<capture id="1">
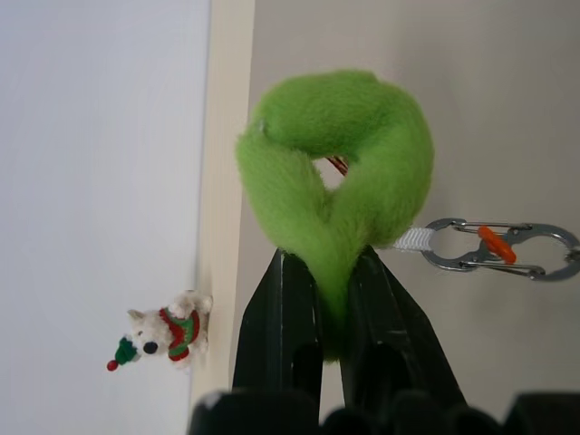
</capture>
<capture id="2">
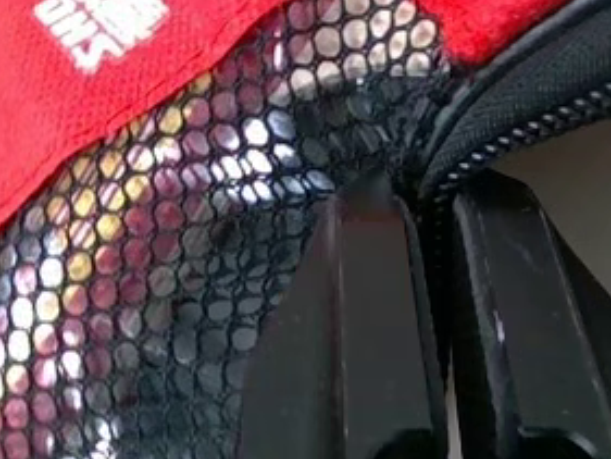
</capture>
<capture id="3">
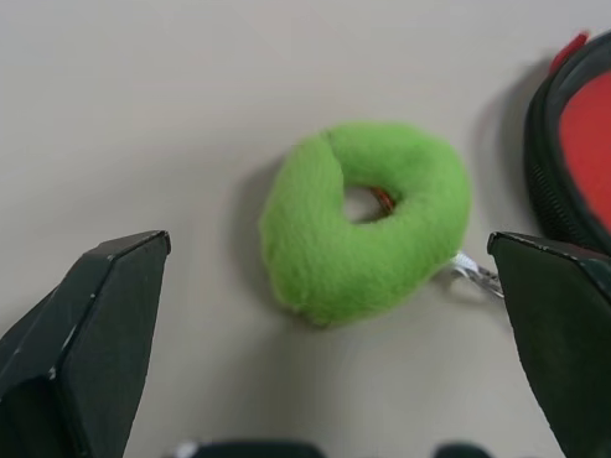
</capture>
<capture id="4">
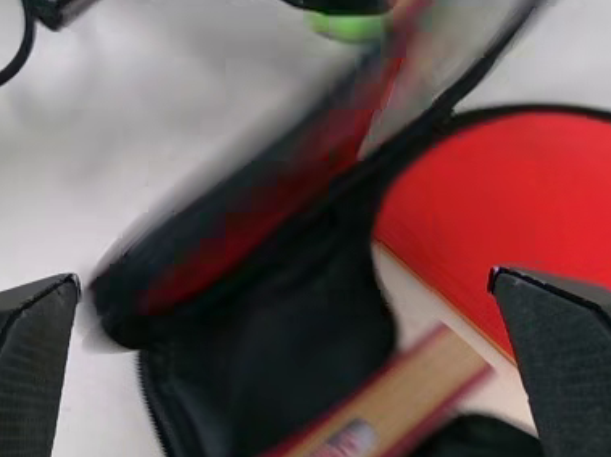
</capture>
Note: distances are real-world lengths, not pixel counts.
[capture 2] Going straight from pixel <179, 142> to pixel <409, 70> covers 3.3 cm.
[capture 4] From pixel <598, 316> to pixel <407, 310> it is 17.5 cm.
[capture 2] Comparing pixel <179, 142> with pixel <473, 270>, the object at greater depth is pixel <179, 142>.
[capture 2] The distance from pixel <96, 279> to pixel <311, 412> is 5.7 cm.
